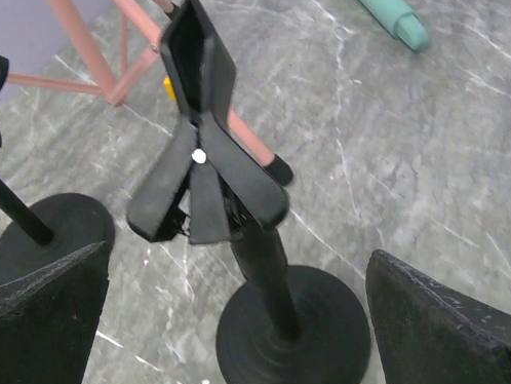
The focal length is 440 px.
Robot, how far forward along the gripper's axis is the mint-green microphone near <387, 4> from your fingertips in cm? Use a full sentence.
Answer:
The approach depth from the fingertips to the mint-green microphone near <387, 4> is about 39.9 cm.
